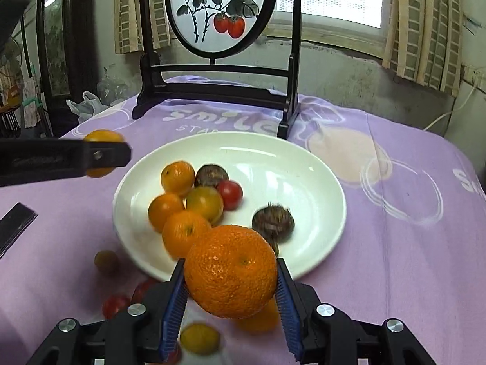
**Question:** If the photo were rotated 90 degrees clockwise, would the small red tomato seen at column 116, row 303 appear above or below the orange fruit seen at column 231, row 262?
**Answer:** above

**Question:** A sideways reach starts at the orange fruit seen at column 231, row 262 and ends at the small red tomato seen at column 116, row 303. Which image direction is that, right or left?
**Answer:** left

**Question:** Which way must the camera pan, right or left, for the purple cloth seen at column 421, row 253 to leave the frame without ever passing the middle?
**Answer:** left

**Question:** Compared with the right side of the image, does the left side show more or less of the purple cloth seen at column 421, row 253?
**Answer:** less

